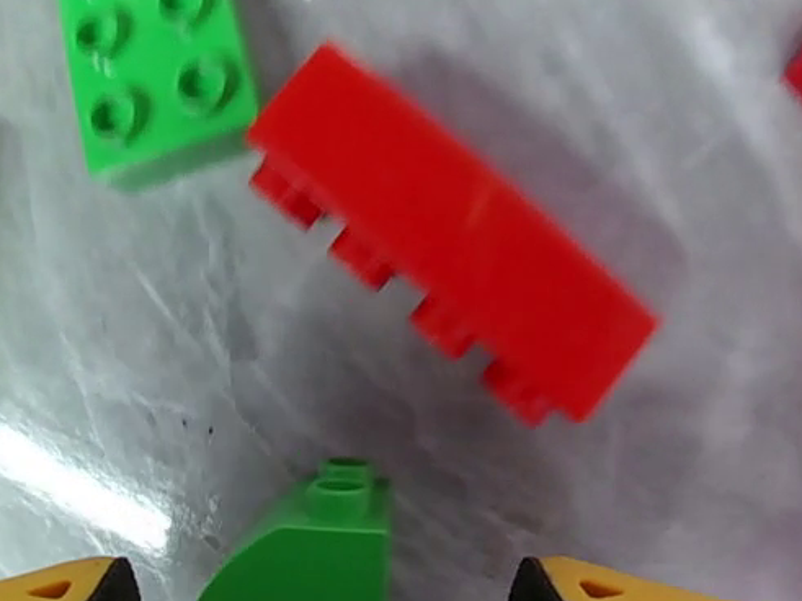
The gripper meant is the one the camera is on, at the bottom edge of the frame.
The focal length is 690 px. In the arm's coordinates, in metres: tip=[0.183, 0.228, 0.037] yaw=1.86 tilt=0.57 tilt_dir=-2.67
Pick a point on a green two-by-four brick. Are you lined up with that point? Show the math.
Green two-by-four brick: at (146, 12)
Where the gripper would land: (332, 592)
Gap right in the image ≈ -0.033 m
Gap up in the image ≈ 0.092 m
Image right, in the arm's axes = (cos(yaw), sin(yaw)) = (cos(1.86), sin(1.86)) = (-0.285, 0.958)
Image up, in the arm's axes = (-sin(yaw), cos(yaw)) = (-0.958, -0.285)
Move = gap right × image right + gap up × image up = -0.033 × (-0.285, 0.958) + 0.092 × (-0.958, -0.285) = (-0.079, -0.058) m
New position = tip + move = (0.183, 0.228) + (-0.079, -0.058) = (0.104, 0.170) m
Length of the move = √((-0.079)² + (-0.058)²) = 0.098 m
Lined up (within 0.02 m)? 0.098 ≥ 0.02, so no
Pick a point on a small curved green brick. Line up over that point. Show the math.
Small curved green brick: at (294, 588)
Where the gripper would land: (332, 592)
Gap right in the image ≈ -0.005 m
Gap up in the image ≈ 0.000 m
Image right, in the arm's axes = (cos(yaw), sin(yaw)) = (cos(1.86), sin(1.86)) = (-0.285, 0.958)
Image up, in the arm's axes = (-sin(yaw), cos(yaw)) = (-0.958, -0.285)
Move = gap right × image right + gap up × image up = -0.005 × (-0.285, 0.958) + 0.000 × (-0.958, -0.285) = (0.001, -0.005) m
New position = tip + move = (0.183, 0.228) + (0.001, -0.005) = (0.184, 0.223) m
Length of the move = √(0.001² + (-0.005)²) = 0.005 m
Already lined up (within 0.02 m)? 0.005 < 0.02, so yes
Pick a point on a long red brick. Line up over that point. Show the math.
Long red brick: at (446, 232)
Where the gripper would land: (332, 592)
Gap right in the image ≈ 0.016 m
Gap up in the image ≈ 0.051 m
Image right, in the arm's axes = (cos(yaw), sin(yaw)) = (cos(1.86), sin(1.86)) = (-0.285, 0.958)
Image up, in the arm's axes = (-sin(yaw), cos(yaw)) = (-0.958, -0.285)
Move = gap right × image right + gap up × image up = 0.016 × (-0.285, 0.958) + 0.051 × (-0.958, -0.285) = (-0.053, 0.001) m
New position = tip + move = (0.183, 0.228) + (-0.053, 0.001) = (0.130, 0.229) m
Length of the move = √((-0.053)² + 0.001²) = 0.053 m
Already lined up (within 0.02 m)? 0.053 ≥ 0.02, so no
